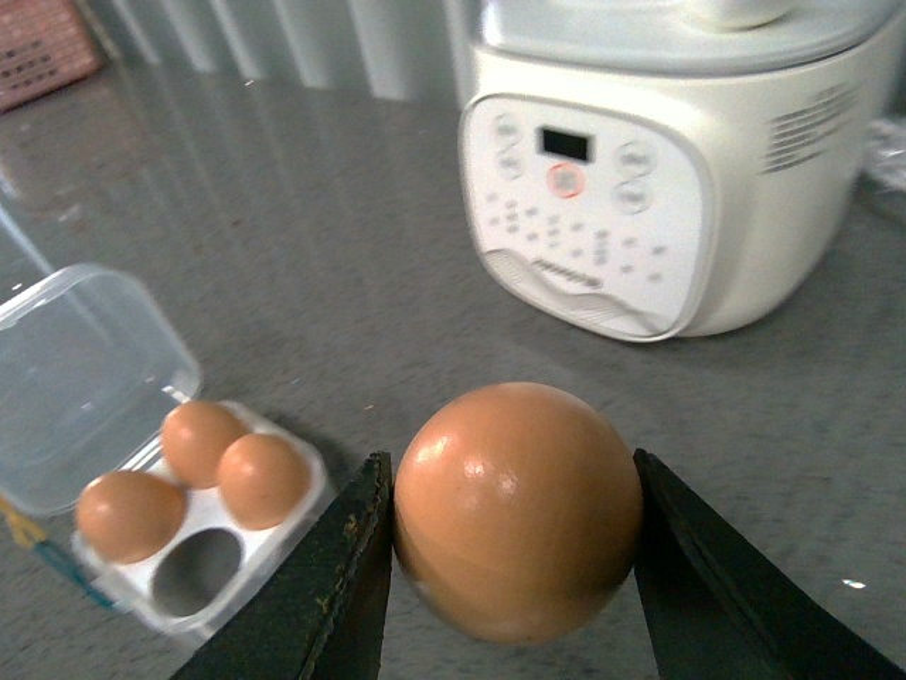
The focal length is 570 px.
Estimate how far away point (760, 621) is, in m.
0.063
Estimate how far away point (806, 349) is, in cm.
32.5
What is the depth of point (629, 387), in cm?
32.9
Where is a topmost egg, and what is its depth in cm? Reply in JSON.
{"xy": [200, 428], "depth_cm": 30.5}
